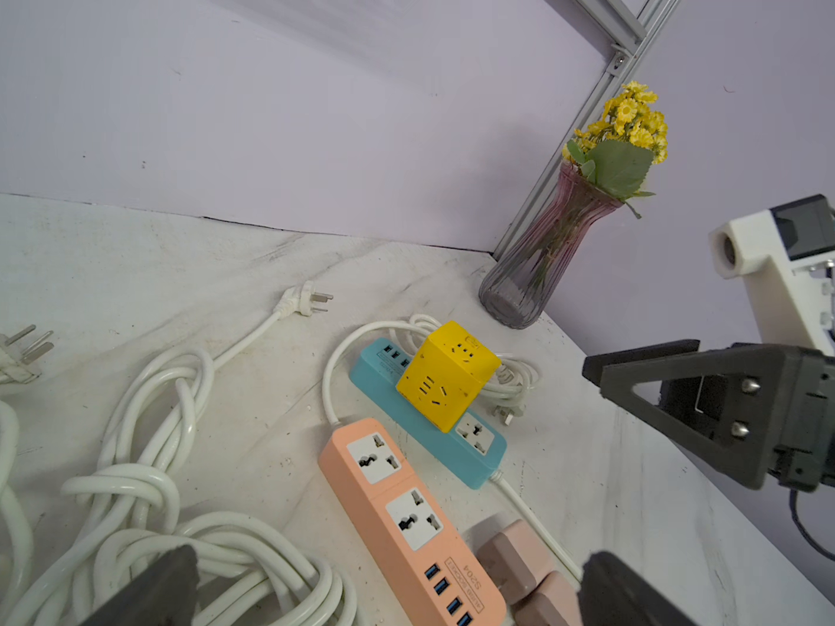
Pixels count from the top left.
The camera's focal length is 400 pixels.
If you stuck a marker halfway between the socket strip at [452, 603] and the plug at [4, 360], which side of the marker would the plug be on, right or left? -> left
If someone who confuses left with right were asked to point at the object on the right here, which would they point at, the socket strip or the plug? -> the plug
